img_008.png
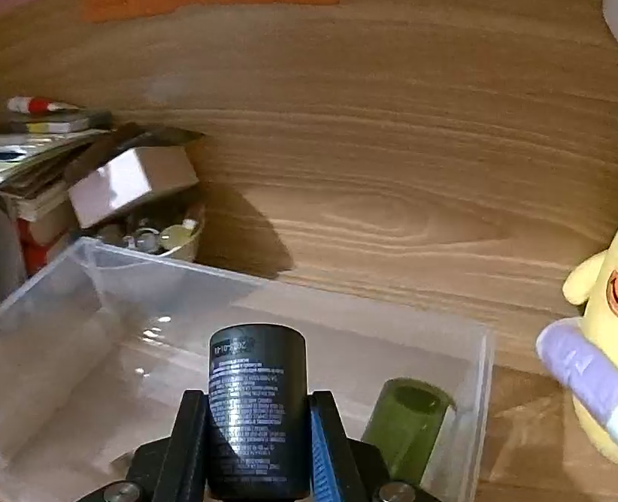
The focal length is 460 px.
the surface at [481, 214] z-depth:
32 centimetres.
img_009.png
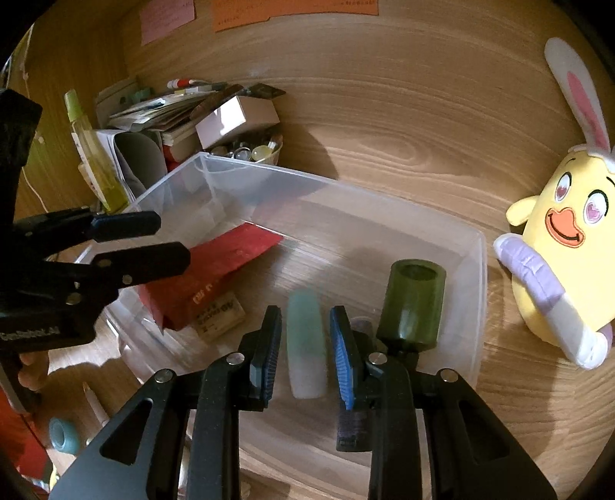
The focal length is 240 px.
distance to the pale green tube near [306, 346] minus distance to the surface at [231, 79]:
-10 centimetres.
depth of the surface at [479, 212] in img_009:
23 centimetres.
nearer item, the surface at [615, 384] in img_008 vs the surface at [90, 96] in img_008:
The surface at [615, 384] in img_008.
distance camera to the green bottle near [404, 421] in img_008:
21 centimetres.
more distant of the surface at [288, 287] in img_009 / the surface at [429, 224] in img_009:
The surface at [288, 287] in img_009.
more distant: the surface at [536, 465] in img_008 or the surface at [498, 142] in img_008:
The surface at [498, 142] in img_008.
